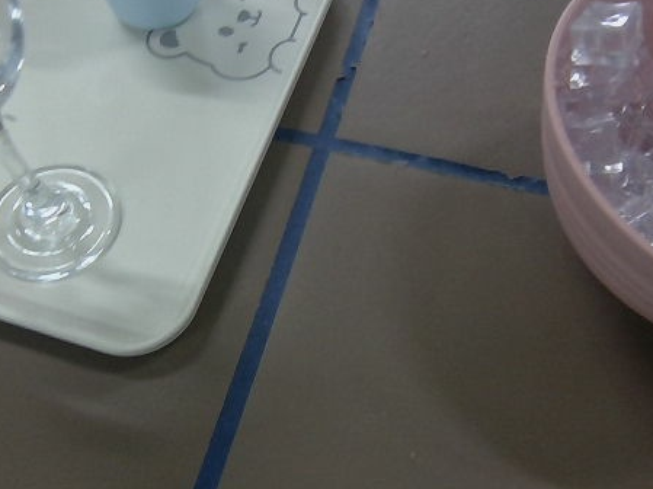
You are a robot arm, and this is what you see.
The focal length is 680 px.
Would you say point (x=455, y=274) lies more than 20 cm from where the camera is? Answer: Yes.
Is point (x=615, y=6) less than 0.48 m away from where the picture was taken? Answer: Yes.
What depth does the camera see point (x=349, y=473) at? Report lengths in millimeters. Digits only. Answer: 291
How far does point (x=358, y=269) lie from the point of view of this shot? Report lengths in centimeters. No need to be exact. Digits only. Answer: 34
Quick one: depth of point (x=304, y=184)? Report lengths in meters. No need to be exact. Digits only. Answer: 0.37
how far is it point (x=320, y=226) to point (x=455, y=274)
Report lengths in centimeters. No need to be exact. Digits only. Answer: 7
